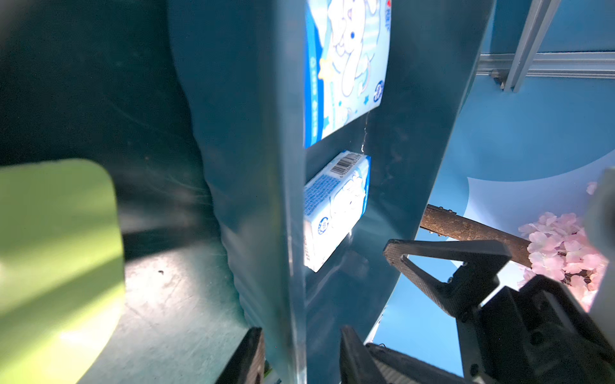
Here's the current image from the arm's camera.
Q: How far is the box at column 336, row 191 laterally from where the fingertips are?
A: Around 21mm right.
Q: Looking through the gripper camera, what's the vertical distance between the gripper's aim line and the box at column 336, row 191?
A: Around 35mm up, I think.
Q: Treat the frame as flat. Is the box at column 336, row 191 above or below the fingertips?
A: The box at column 336, row 191 appears above the fingertips in the frame.
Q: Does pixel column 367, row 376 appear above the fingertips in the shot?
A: No.
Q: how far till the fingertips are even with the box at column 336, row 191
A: Something like 61mm.
